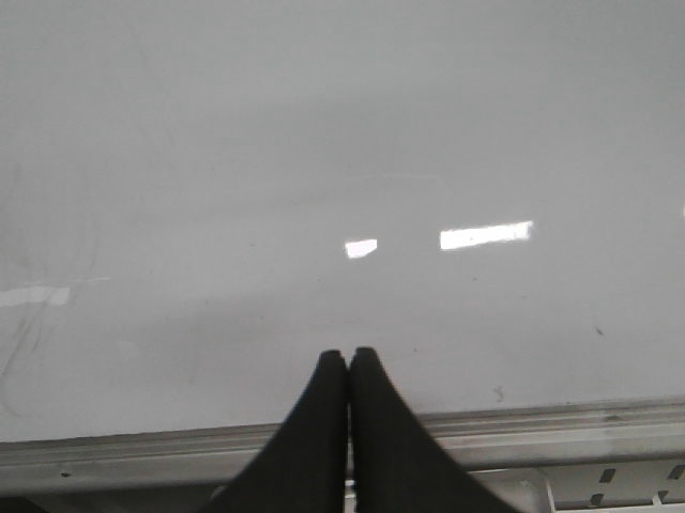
The distance between the camera and pixel (254,125) comes out to 19.0 centimetres.
A string stretched from pixel (254,125) to pixel (199,355) would measure 8.8 centimetres.
Pixel (16,115) is at a depth of 19.8 centimetres.
The depth of pixel (374,339) is 19.2 centimetres.
The photo places pixel (138,125) at a depth of 19.3 centimetres.
The range from the camera to pixel (617,118) is 17.8 centimetres.
